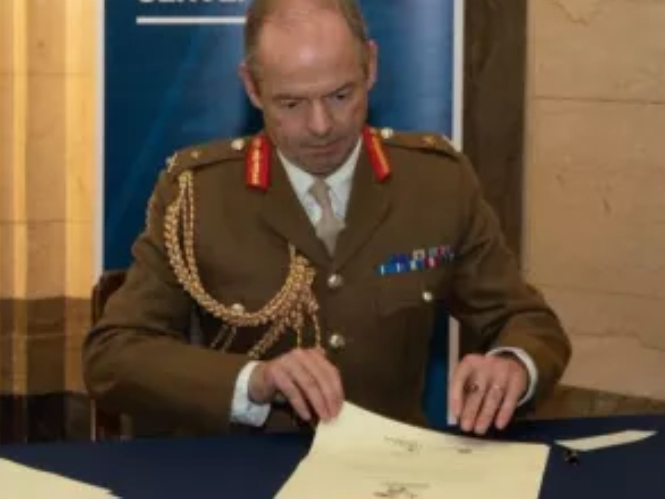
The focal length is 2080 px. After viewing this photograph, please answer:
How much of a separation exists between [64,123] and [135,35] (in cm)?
147

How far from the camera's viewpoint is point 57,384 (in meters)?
6.21

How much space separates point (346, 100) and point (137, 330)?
475 mm

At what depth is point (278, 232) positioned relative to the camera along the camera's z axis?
325 centimetres

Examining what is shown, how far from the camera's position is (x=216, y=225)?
10.7 ft

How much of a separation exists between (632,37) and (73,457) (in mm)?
2449

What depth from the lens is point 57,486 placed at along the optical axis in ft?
8.55

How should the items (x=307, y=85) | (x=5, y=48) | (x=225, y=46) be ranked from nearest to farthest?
(x=307, y=85)
(x=225, y=46)
(x=5, y=48)

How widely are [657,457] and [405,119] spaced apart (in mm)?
1827

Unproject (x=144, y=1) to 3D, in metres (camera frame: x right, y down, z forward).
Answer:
(-0.43, -0.57, 4.71)

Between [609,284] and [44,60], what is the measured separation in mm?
1978

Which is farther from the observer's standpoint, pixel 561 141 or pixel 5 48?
pixel 5 48

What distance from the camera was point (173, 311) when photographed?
3.24 metres

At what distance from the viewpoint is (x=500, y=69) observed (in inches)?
199

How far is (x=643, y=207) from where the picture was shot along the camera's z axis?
4.92 meters

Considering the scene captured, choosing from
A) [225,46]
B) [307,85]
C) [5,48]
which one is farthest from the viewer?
[5,48]

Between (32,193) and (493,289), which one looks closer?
(493,289)

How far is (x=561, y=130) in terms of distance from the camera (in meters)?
5.02

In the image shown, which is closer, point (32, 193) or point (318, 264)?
point (318, 264)

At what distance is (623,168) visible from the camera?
4.94 meters

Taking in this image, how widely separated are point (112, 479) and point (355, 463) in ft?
1.08

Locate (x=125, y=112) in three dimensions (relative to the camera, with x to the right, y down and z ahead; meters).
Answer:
(-0.47, -0.31, 4.75)

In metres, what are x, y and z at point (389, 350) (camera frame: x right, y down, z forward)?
(0.09, 0.16, 3.30)
